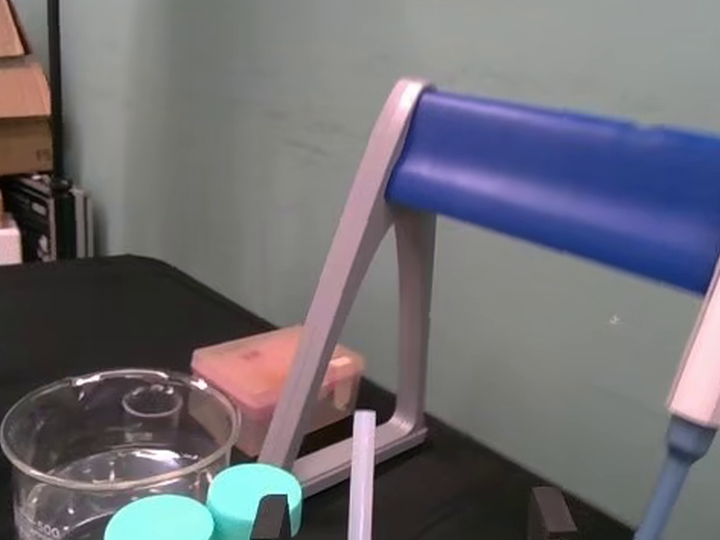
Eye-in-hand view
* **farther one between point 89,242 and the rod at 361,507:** point 89,242
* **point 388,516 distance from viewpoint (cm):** 39.5
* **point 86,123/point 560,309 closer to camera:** point 560,309
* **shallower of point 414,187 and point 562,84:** point 414,187
